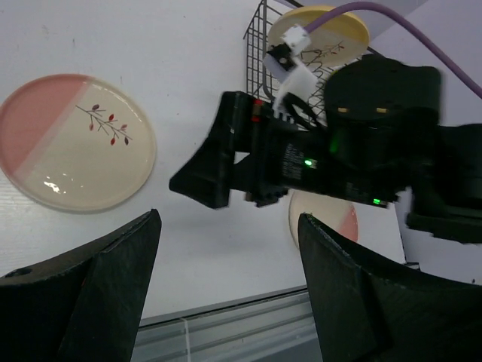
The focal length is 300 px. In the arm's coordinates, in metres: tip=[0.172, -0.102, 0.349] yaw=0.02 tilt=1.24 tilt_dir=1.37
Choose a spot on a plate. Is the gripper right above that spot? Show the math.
Plate: at (77, 141)
Spot straight below the gripper: (108, 250)
Offset right in the picture ≈ -0.063 m
Offset up in the picture ≈ 0.153 m
Picture right, in the arm's axes = (cos(yaw), sin(yaw)) = (cos(0.02), sin(0.02)) = (1.000, 0.020)
Picture up, in the arm's axes = (-sin(yaw), cos(yaw)) = (-0.020, 1.000)
Move = offset right * picture right + offset up * picture up = -0.063 * (1.000, 0.020) + 0.153 * (-0.020, 1.000) = (-0.066, 0.152) m
Target = tip + move = (0.172, -0.102) + (-0.066, 0.152) = (0.106, 0.050) m
Length of the move = sqrt((-0.066)^2 + 0.152^2) = 0.166 m
Lined up (within 0.02 m)? 0.166 >= 0.02, so no
